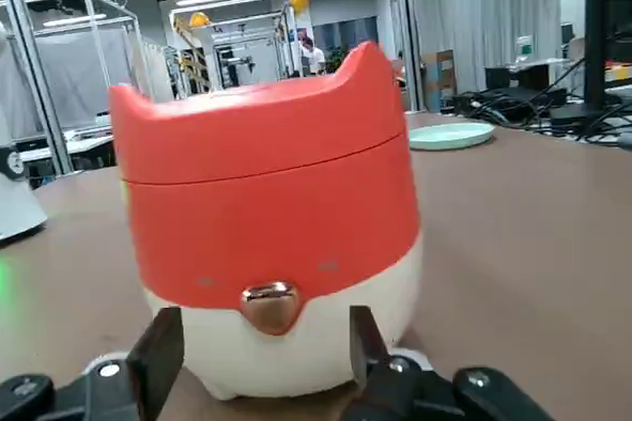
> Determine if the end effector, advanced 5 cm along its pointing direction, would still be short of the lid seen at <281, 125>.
no
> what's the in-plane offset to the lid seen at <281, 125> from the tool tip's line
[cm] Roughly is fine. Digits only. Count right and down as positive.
(+0, -7)
